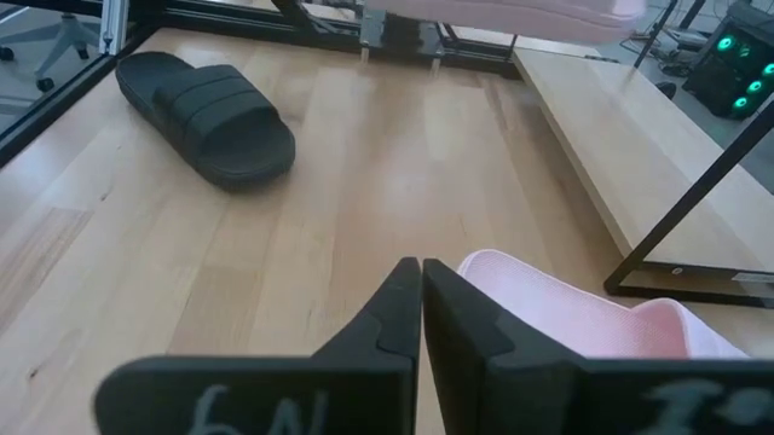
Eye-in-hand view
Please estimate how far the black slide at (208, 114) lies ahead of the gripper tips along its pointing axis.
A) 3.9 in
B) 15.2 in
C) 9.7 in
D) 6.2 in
C) 9.7 in
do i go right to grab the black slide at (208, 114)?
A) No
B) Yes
A) No
